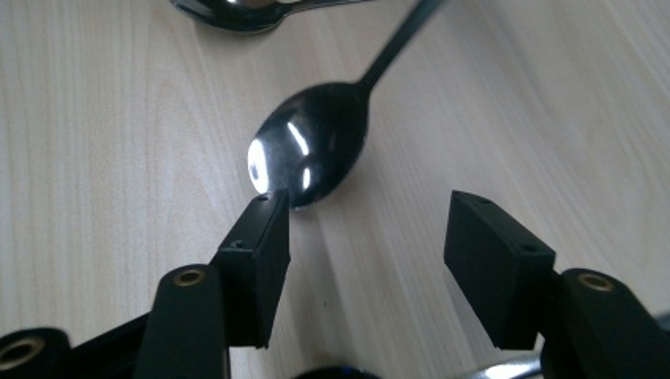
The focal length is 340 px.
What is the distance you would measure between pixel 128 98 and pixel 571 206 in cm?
19.3

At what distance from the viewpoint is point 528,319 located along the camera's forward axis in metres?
0.071

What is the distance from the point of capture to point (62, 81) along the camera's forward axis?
14.8 centimetres

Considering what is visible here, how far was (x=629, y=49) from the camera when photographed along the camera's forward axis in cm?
16.9

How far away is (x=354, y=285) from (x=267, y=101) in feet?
0.281

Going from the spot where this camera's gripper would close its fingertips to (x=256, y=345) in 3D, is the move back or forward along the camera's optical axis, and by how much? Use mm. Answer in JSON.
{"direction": "back", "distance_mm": 40}

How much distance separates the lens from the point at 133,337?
0.062m

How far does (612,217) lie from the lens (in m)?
0.142

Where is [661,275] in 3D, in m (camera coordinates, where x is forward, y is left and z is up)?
(0.135, -0.130, -0.034)

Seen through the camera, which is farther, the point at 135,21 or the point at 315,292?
the point at 135,21

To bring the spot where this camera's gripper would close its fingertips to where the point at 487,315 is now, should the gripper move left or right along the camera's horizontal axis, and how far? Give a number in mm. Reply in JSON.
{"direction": "right", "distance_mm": 26}

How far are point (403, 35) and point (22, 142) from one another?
0.172 metres

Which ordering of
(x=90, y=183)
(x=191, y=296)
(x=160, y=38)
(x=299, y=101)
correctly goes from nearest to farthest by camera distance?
1. (x=191, y=296)
2. (x=299, y=101)
3. (x=90, y=183)
4. (x=160, y=38)

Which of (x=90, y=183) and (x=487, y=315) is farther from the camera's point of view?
(x=90, y=183)

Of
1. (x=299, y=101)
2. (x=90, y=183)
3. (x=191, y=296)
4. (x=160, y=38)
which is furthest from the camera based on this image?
(x=160, y=38)

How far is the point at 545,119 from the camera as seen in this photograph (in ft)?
0.508

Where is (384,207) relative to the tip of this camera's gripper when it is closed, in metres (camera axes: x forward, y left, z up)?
(0.026, -0.011, -0.001)

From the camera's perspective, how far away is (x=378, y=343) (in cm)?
12.3

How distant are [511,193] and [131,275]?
15.2 centimetres

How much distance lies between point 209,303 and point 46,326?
10.2 centimetres

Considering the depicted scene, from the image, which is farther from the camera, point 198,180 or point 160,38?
point 160,38

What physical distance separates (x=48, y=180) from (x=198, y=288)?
4.56 inches

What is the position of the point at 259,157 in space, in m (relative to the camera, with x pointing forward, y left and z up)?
(0.113, 0.024, 0.011)

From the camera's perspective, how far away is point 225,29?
14.8 cm

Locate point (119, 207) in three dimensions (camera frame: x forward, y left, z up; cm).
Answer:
(13.3, 8.4, -0.7)

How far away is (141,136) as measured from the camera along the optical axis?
0.142 meters

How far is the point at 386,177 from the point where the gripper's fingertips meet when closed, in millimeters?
35
